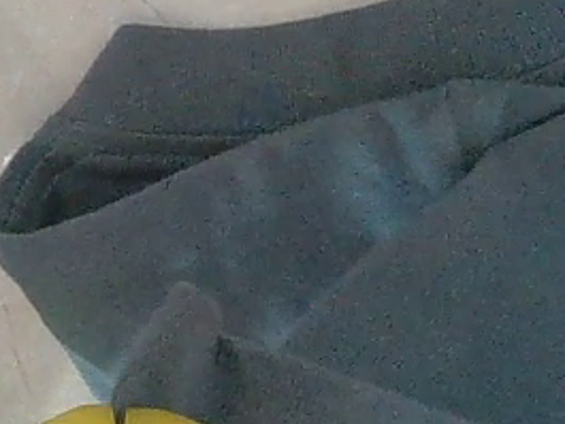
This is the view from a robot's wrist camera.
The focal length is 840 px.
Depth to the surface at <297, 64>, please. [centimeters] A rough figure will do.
19 centimeters
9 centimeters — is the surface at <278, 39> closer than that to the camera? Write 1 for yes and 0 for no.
0
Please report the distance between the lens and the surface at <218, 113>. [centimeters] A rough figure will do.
18 centimeters
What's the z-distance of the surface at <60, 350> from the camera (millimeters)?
204 millimeters
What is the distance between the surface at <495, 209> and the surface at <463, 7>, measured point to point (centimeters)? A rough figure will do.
4 centimeters
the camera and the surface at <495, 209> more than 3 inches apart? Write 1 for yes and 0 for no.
1
